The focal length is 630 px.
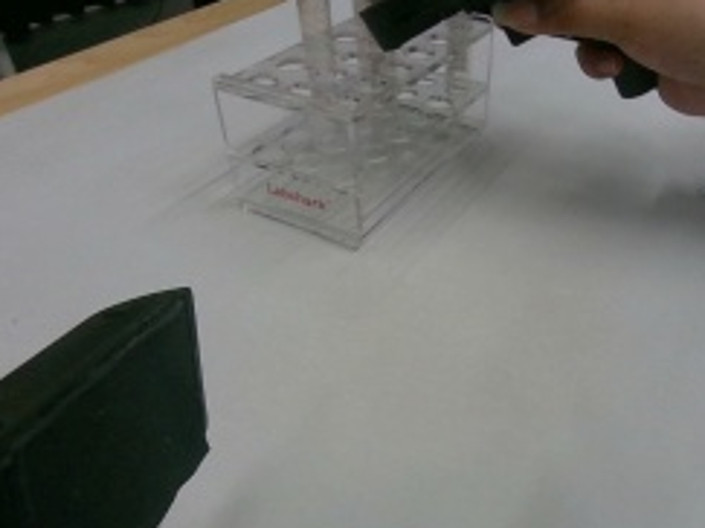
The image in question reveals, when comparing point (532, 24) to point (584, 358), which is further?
point (532, 24)

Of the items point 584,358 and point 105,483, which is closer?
point 105,483

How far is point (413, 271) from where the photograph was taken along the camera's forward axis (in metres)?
0.311

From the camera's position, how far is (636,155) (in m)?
0.390

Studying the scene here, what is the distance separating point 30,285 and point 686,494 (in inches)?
11.64

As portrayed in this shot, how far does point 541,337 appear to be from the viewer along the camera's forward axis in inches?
10.67

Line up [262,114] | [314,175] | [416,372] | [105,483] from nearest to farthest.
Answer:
[105,483] < [416,372] < [314,175] < [262,114]

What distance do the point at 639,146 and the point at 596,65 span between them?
12.0cm

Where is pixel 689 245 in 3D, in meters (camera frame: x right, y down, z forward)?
(0.182, -0.011, 0.318)

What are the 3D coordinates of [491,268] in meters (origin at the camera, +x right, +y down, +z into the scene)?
(0.070, 0.002, 0.310)

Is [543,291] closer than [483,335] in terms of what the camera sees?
No

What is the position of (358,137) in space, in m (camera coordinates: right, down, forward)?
(0.004, -0.057, 0.291)

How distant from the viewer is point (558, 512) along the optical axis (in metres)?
0.206

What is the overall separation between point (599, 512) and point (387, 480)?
75mm

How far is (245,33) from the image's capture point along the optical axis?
566mm

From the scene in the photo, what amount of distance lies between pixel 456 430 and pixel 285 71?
19.8 centimetres

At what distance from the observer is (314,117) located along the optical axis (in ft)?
0.960

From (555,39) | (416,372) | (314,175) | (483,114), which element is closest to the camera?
(416,372)

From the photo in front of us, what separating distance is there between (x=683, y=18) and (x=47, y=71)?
0.492 meters

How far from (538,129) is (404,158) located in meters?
0.104

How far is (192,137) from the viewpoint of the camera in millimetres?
422

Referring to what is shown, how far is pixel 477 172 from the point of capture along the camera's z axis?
38.0 cm

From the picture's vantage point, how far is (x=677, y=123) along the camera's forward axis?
423mm
